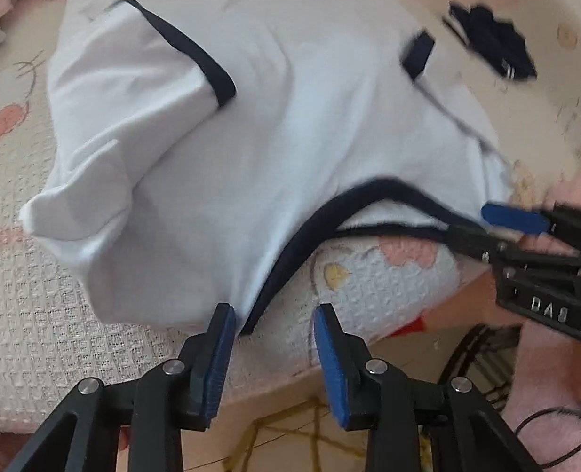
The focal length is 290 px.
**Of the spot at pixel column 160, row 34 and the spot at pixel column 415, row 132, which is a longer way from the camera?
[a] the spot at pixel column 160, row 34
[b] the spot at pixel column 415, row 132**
b

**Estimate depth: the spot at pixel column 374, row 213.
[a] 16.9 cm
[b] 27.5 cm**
a

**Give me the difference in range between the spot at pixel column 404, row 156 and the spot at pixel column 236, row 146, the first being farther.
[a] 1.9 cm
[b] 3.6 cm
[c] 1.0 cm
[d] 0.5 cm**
b

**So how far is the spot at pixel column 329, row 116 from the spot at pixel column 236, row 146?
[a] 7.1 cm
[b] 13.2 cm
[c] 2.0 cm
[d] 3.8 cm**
a

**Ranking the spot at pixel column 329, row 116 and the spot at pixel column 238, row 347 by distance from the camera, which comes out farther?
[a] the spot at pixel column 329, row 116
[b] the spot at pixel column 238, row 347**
a

